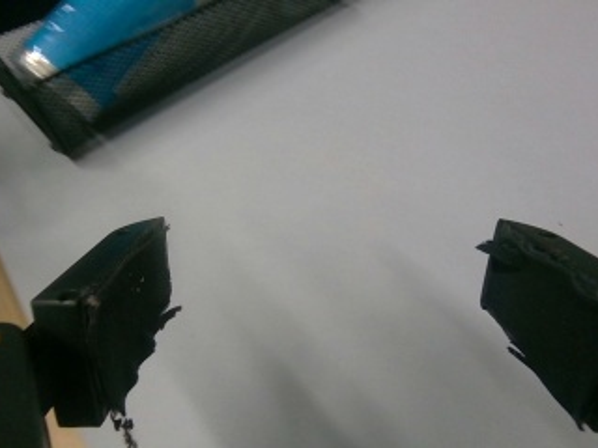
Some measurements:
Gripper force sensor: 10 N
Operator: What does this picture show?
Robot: Two dark, worn gripper jaws are held over a white surface, with a shiny blue item in a black mesh container at the top left.
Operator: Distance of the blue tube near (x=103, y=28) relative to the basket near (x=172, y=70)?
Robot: 2.0 inches.
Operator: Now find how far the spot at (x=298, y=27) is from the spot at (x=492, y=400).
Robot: 13.2 inches.
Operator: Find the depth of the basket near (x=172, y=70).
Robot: 11.5 inches.
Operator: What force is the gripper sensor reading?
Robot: 10 N
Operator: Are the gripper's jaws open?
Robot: Yes, they are apart.
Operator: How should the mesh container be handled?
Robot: Grip it gently by its rim so the mesh doesn't bend and the contents don't spill.
